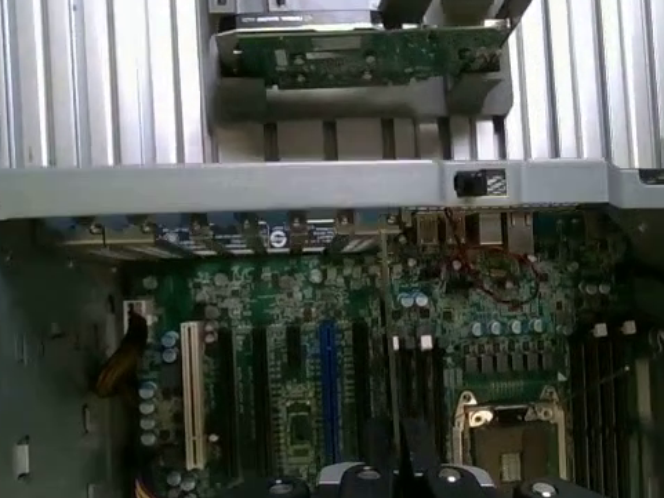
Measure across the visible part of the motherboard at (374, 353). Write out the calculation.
Real size ~ 27.6 cm
Edges: (140, 370), (568, 340)
Size in the image = sqrt((568 - 140)**2 + (370 - 340)**2) = 429 px
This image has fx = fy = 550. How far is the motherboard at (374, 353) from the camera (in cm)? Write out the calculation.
Depth = focal length * real size / size in the image = 550 * 27.6 / 429 = 35.4 cm
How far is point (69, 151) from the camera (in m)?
0.344
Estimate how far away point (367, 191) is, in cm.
19.4
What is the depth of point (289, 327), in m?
0.334
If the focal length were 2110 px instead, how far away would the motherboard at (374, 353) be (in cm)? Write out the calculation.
Depth = focal length * real size / size in the image = 2110 * 27.6 / 429 = 135.7 cm
